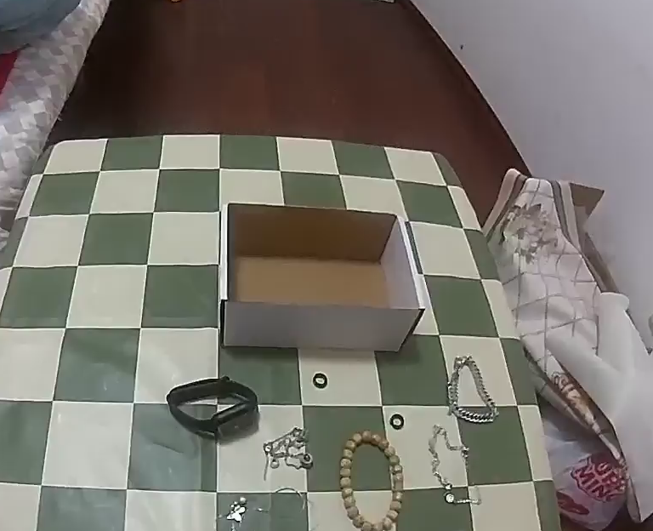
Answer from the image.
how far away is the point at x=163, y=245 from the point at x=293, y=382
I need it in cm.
21.2
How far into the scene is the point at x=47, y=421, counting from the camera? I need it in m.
0.397
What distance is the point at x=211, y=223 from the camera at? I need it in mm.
585
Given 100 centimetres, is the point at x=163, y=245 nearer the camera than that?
yes
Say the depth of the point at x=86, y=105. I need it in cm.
146.5
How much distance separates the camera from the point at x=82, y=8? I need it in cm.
99.3
